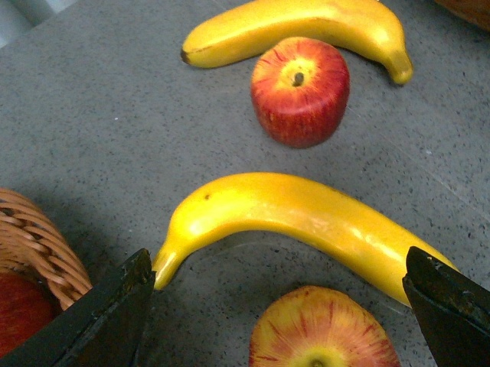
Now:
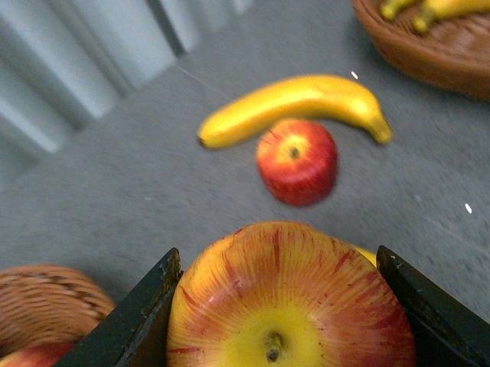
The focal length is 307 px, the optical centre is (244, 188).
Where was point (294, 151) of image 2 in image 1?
[298, 76]
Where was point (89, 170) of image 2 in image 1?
[46, 76]
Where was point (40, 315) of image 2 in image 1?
out of view
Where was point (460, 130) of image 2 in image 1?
[489, 79]
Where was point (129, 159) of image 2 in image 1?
[96, 68]
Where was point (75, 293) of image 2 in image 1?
[16, 220]
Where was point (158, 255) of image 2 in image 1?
[123, 185]
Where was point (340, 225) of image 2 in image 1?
[336, 172]
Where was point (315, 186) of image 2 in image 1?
[318, 122]
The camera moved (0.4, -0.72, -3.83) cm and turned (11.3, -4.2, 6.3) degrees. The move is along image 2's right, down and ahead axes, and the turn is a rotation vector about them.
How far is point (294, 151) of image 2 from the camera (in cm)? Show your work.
In image 1: (298, 76)
Lens distortion: small
Corrected for the turn = (298, 76) rotated by (-11.3, 4.2, -6.3) degrees = (309, 133)
Parallax in y = 133 - 151 = -18 px
Pixels from centre = 133 - 188 = -55 px
Depth = (focal length * move down - pixels from centre * move ahead) / parallax = (307 * (-0.72) - (-55) * (-3.83)) / (-18) = (-221.04 - 210.65) / (-18) = -431.69 / (-18) = 24.0 cm
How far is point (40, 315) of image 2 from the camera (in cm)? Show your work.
In image 1: out of view, so can't triangulate
Estimated depth ≈ 23.8 cm
